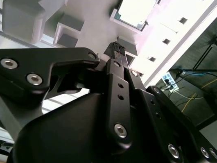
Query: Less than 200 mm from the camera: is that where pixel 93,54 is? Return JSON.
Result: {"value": true}
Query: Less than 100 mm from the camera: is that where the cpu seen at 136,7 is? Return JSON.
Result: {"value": false}
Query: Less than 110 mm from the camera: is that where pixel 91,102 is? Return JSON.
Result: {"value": true}
